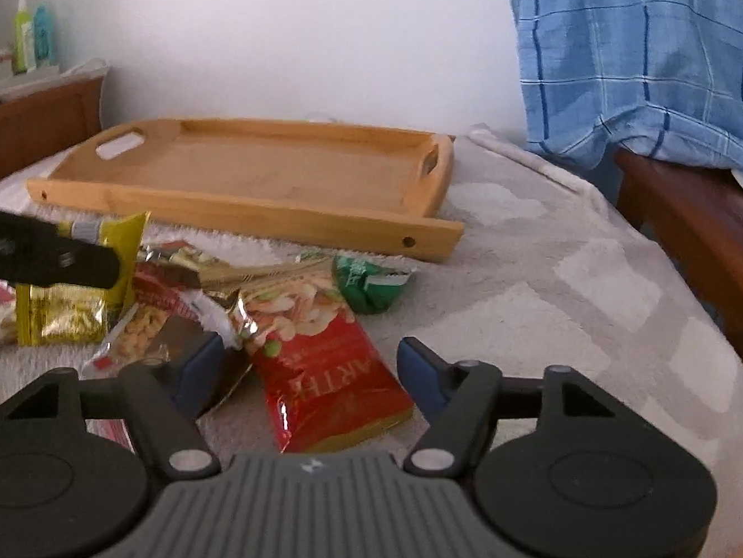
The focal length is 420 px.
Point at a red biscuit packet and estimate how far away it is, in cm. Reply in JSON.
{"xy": [332, 392], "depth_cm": 13.8}
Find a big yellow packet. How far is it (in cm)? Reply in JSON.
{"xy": [59, 314], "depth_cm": 18.7}
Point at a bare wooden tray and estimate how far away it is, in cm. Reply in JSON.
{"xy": [335, 186], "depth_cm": 34.3}
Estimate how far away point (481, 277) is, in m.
0.24
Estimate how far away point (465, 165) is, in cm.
44.2
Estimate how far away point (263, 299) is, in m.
0.16
